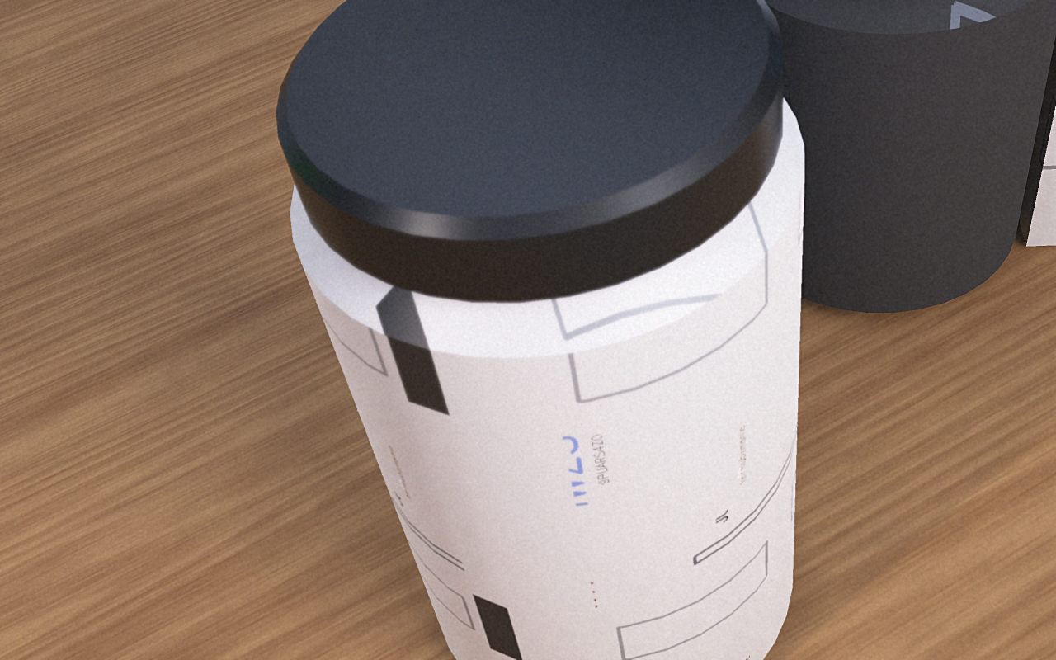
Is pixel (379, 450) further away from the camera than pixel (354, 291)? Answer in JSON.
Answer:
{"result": true}
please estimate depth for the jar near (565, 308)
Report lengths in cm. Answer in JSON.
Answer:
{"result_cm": 15.8}
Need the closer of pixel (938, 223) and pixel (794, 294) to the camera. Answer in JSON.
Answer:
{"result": "pixel (794, 294)"}
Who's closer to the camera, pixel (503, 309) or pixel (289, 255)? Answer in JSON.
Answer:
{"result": "pixel (503, 309)"}
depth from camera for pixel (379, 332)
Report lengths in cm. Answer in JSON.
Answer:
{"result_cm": 16.6}
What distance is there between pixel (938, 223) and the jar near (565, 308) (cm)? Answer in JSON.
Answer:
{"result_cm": 15.5}
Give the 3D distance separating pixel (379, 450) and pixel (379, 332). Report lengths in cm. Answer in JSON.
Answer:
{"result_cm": 4.1}
